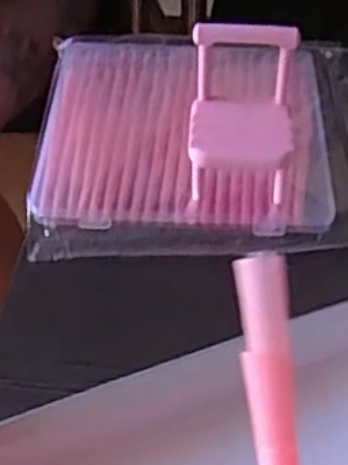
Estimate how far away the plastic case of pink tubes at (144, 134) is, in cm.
59.5
